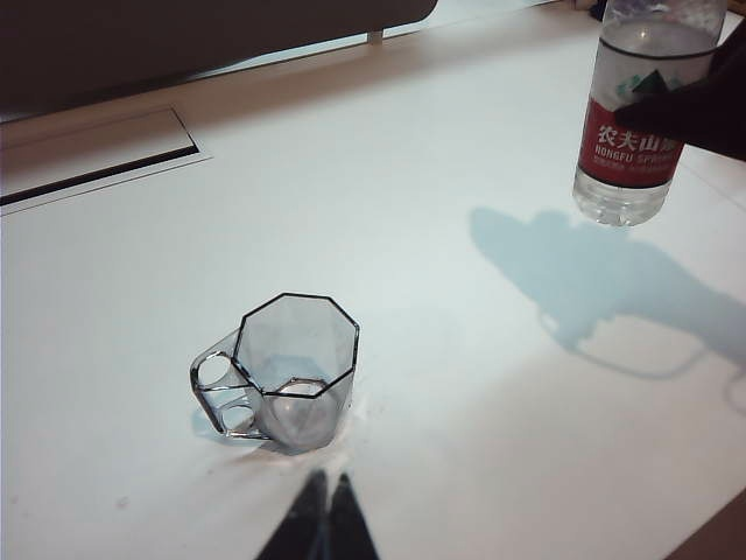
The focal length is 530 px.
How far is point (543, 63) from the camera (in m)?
0.800
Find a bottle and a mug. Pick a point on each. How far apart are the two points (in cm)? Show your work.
Bottle: pixel (633, 128), depth ≈ 32.4 cm
Mug: pixel (298, 368), depth ≈ 42.2 cm
Gap in the image plane ≈ 27.3 cm
Depth gap = 42.2 − 32.4 = 9.8 cm
Straight-line distance = √(gap in the image plane² + depth gap²) = √(27.3² + 9.8²) = 29.0 cm
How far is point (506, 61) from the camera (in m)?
0.796
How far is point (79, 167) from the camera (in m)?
0.573
